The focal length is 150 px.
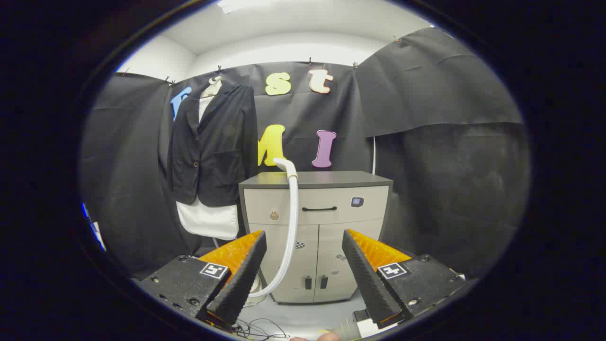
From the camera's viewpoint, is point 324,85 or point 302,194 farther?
point 324,85

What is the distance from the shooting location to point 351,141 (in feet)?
3.46

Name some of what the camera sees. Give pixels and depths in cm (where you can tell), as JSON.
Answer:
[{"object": "white shirt", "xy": [208, 220], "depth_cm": 52.7}, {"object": "white corrugated steamer hose", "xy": [292, 222], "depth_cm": 38.1}, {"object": "grey two-door cabinet", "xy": [331, 228], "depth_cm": 51.0}, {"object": "grey ribbed cylinder", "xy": [348, 329]}, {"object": "dark buttoned blazer", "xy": [213, 147], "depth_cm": 51.4}]

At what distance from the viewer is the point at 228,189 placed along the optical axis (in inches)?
20.81

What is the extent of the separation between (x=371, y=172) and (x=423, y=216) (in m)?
0.53

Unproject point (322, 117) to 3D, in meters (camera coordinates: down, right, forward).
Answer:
(-0.479, 0.106, 1.014)

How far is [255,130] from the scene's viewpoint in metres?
0.61

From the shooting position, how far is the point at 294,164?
3.406ft

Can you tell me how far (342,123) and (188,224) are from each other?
3.889 feet

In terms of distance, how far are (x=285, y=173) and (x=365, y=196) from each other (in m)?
0.39

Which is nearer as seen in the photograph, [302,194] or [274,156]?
[302,194]

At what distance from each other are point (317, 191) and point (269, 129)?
0.67 m

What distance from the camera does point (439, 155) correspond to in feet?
1.63

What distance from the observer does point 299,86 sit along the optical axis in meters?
0.95

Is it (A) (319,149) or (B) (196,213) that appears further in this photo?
(A) (319,149)

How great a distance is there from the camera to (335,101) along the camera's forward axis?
1009 mm

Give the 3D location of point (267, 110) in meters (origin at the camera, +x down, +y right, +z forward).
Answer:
(-0.513, -0.266, 0.940)

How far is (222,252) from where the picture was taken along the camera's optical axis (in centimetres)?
9.2
